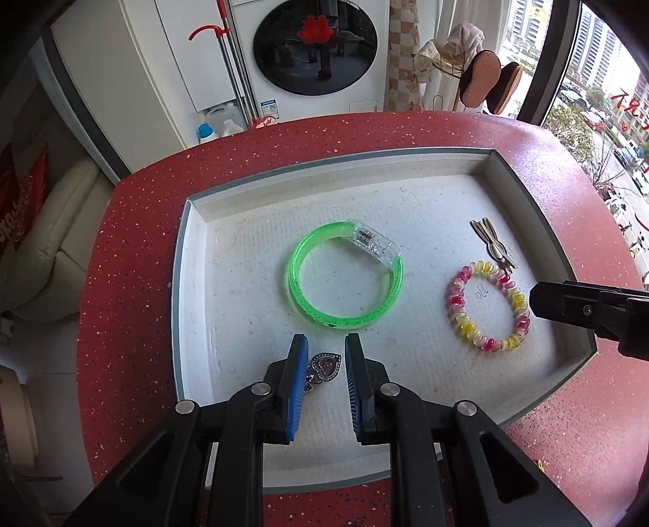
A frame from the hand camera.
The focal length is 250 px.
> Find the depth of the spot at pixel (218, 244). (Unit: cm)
19.0 centimetres
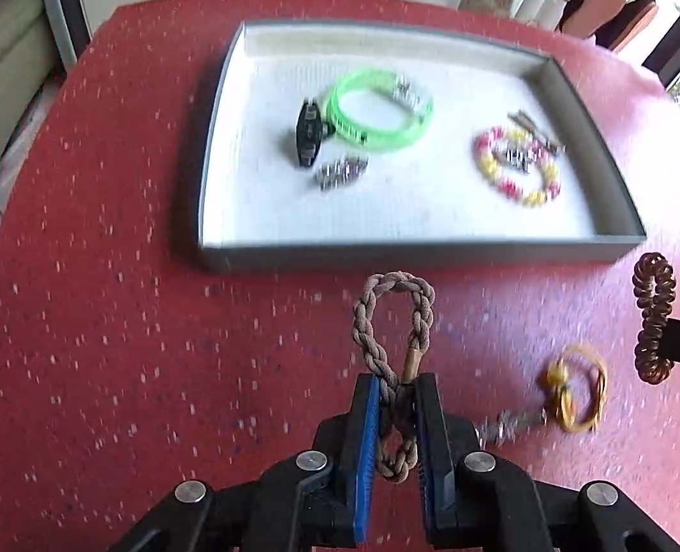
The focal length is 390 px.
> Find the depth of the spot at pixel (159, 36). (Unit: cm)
30.6 centimetres
